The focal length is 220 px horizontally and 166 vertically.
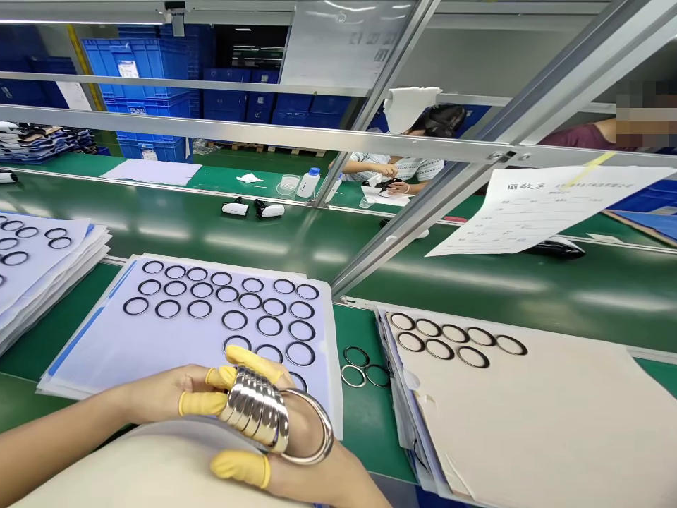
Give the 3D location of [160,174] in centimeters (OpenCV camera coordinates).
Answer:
(-93.7, -61.9, 98.5)

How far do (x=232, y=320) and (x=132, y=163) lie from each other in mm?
1539

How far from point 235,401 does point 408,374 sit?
52.0cm

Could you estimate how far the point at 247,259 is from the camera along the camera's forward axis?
1.265 m

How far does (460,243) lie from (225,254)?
3.487ft

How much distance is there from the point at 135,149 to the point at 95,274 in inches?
53.46

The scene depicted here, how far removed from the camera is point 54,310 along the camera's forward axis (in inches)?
13.35

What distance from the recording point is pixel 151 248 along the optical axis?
88.4cm

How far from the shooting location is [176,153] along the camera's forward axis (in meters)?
1.279

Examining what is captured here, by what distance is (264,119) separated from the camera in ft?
11.914

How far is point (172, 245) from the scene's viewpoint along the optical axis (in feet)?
3.435

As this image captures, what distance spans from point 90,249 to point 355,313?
31.36 inches

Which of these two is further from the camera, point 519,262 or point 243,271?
point 519,262

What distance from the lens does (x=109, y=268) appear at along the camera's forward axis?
0.500 m

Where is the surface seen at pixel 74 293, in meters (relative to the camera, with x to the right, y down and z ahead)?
(-0.707, 0.163, 0.391)

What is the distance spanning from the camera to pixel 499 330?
2.740ft

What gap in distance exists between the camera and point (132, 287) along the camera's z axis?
0.385 meters

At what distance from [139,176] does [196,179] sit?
33.6 centimetres

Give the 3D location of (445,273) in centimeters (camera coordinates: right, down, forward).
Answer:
(31.6, 8.8, 102.3)
